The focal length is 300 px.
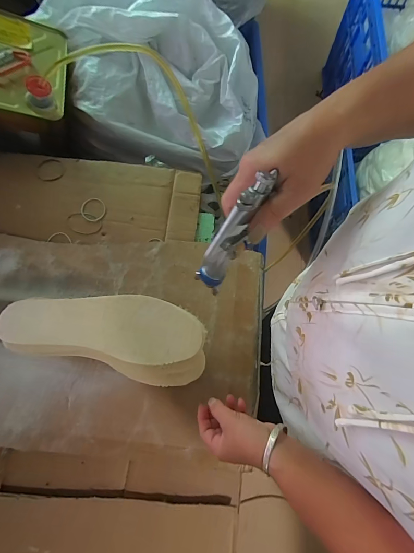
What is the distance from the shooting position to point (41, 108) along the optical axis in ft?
1.984

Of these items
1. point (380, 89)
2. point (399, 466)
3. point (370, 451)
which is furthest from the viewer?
point (380, 89)

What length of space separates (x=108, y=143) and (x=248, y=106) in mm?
360

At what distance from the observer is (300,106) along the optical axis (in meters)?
1.607

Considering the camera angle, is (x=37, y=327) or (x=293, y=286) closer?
(x=37, y=327)

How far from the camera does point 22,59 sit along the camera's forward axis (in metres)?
0.606

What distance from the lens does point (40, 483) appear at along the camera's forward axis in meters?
0.466

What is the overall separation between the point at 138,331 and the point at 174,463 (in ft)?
0.760

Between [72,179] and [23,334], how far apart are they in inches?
13.39

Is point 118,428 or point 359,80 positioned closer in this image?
point 359,80

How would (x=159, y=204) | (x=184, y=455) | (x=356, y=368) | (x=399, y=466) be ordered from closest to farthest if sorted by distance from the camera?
1. (x=399, y=466)
2. (x=356, y=368)
3. (x=184, y=455)
4. (x=159, y=204)

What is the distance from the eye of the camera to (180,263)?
0.559 metres

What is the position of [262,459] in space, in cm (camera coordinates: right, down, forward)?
(6.5, 21.4, 34.7)

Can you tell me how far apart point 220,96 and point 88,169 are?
335 mm

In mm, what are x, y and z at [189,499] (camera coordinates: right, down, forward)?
(-28, 352, 466)

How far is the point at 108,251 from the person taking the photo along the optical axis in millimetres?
556

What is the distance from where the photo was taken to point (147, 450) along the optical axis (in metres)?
0.481

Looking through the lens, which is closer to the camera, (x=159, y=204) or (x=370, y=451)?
(x=370, y=451)

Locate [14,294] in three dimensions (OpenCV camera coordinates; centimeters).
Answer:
(-34.3, 3.2, 52.3)

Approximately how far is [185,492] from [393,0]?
1956mm

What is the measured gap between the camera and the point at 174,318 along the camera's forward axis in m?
0.445

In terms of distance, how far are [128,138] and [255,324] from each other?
1.608ft

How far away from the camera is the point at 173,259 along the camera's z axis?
1.832 ft
